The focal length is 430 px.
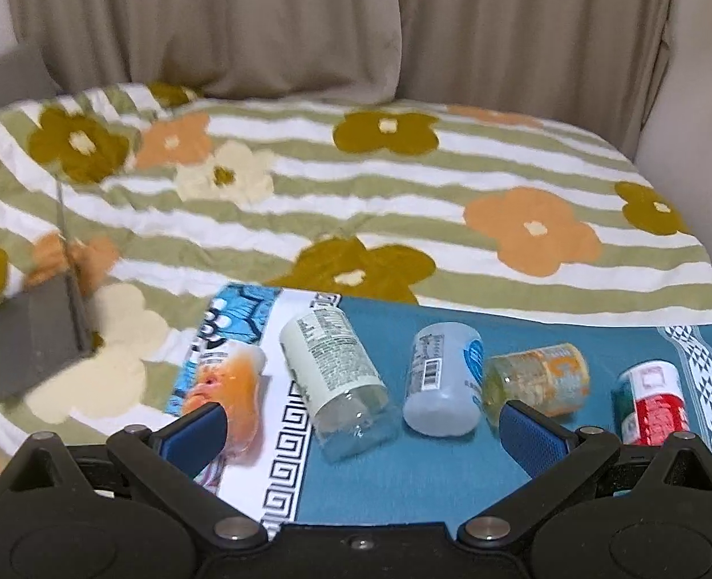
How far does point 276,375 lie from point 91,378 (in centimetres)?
39.2

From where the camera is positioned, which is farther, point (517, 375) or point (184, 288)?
point (184, 288)

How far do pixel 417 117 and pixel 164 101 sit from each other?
827 mm

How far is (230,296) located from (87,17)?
1336 millimetres

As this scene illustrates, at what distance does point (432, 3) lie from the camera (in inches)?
42.11

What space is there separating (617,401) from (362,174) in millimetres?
722

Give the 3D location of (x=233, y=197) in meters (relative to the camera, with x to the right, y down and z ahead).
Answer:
(-0.265, -0.199, 0.879)

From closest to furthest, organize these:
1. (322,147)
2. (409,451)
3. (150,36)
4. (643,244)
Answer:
1. (409,451)
2. (643,244)
3. (322,147)
4. (150,36)

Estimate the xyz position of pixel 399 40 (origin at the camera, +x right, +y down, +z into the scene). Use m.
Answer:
(0.115, -0.690, 1.030)

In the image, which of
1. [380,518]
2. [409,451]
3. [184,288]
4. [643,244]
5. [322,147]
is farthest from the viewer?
[322,147]

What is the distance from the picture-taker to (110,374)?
565mm

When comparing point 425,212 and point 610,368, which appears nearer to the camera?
point 610,368

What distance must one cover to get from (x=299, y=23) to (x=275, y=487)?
1.243m

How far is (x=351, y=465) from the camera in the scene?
0.311m

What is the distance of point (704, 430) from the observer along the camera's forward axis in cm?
30.9

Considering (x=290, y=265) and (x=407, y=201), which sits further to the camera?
(x=407, y=201)

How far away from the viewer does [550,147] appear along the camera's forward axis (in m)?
1.031

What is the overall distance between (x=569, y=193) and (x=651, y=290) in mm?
321

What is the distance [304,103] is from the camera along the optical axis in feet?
3.801

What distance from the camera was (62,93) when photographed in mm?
1185

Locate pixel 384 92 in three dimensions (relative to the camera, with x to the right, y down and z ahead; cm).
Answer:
(7.8, -56.4, 112.8)

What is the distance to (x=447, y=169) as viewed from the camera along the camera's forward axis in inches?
36.31

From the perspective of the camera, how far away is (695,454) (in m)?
0.071
